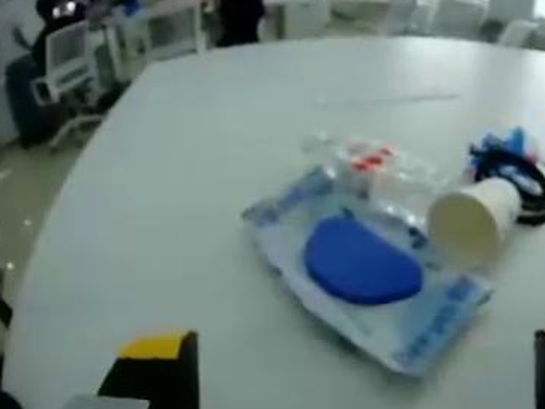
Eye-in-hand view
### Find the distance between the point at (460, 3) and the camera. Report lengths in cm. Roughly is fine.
The distance from the camera to the point at (460, 3) is 178cm.

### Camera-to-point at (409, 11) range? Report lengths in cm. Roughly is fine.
The point at (409, 11) sits 219cm from the camera.

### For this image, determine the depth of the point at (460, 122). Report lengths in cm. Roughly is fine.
The z-distance from the camera to the point at (460, 122) is 44cm.

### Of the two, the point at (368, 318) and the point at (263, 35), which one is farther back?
Of the point at (368, 318) and the point at (263, 35), the one with the larger depth is the point at (263, 35).

